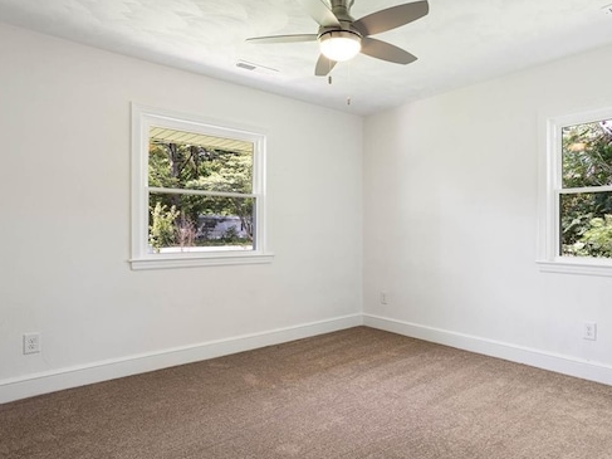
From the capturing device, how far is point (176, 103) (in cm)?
389

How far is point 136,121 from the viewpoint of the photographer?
145 inches

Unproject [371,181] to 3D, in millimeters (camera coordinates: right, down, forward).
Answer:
(817, -586, 5164)

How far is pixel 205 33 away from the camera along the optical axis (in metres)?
3.16

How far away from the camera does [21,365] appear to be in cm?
317

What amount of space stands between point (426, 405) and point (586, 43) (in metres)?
2.96

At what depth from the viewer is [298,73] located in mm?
3900

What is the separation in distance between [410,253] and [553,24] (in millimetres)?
2578

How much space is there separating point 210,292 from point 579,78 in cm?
370

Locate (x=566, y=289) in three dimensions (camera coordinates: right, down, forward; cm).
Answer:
(218, 51, 333)

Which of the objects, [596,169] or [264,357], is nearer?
[596,169]

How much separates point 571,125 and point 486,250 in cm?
130

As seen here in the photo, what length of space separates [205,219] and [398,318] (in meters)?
2.42

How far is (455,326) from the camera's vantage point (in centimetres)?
418

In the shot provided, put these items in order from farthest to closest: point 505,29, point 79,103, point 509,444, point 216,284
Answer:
point 216,284 → point 79,103 → point 505,29 → point 509,444

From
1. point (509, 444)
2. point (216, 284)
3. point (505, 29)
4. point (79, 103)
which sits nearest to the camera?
point (509, 444)

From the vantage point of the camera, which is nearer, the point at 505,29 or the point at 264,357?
the point at 505,29

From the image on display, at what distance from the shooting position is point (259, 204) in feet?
14.5

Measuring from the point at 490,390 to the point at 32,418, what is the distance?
10.3ft

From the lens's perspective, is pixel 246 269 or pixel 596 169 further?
pixel 246 269

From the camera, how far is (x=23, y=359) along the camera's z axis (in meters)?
3.18

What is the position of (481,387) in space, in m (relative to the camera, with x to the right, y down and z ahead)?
(1.34, 1.21, 3.06)

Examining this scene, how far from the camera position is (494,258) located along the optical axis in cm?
386
